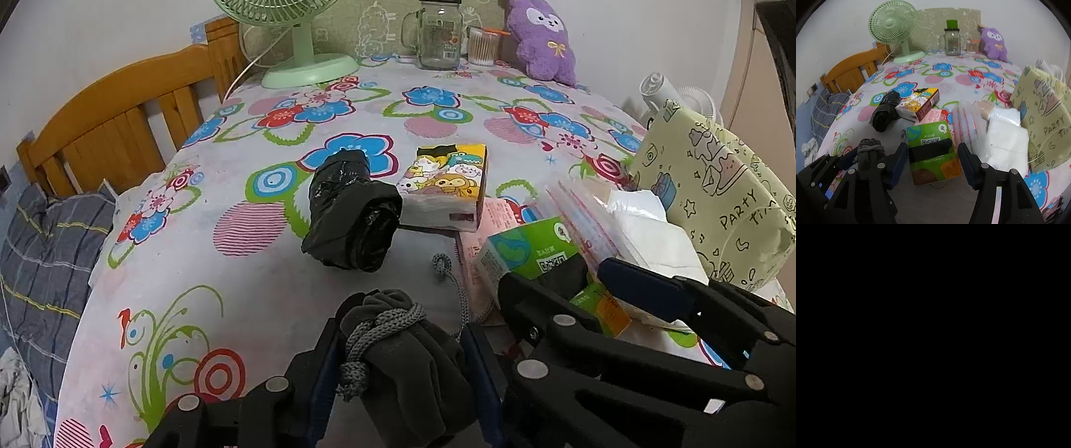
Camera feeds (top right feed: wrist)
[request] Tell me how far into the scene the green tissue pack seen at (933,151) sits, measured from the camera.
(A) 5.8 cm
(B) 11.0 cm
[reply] (B)
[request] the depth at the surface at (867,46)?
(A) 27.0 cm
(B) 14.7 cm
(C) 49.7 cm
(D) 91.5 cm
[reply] (C)
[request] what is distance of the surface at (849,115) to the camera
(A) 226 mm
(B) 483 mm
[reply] (A)
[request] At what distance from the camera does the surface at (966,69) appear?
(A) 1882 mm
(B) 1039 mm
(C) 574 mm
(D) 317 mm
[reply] (D)
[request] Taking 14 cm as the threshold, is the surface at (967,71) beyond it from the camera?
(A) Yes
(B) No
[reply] (A)
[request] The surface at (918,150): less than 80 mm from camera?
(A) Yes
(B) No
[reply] (B)
